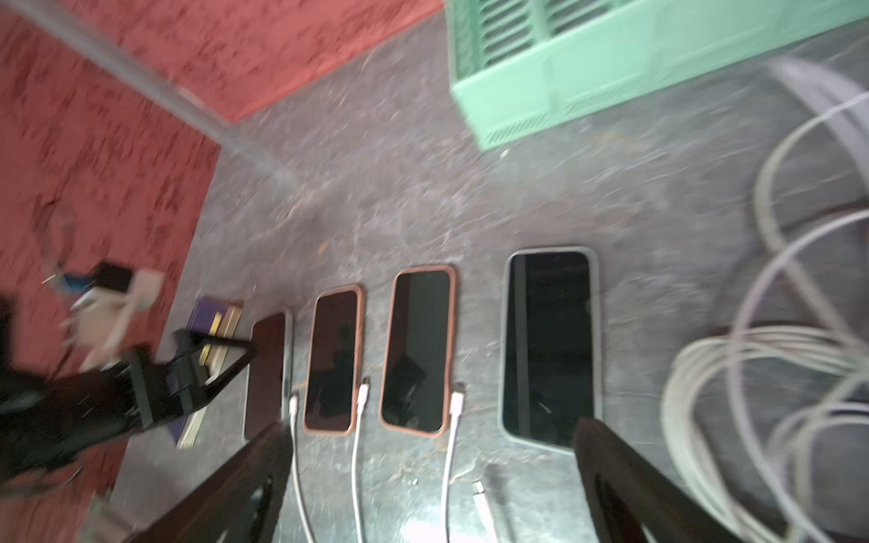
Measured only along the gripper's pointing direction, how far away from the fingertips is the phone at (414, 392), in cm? Approx. 15 centimeters.
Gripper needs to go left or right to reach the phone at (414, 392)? Easy: left.
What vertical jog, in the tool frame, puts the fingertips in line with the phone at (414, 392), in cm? The gripper should go 15 centimeters down.
